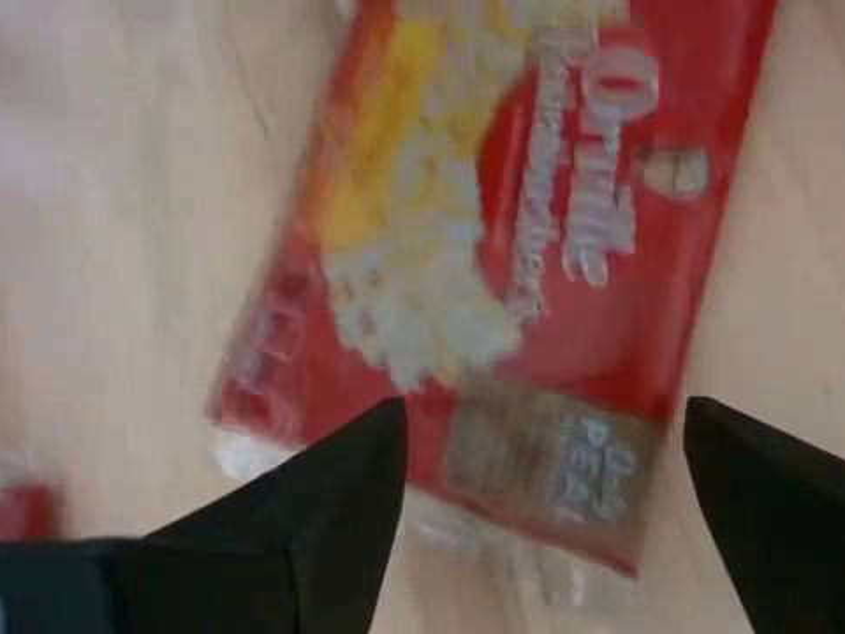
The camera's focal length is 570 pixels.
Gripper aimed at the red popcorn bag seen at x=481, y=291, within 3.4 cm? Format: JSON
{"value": true}
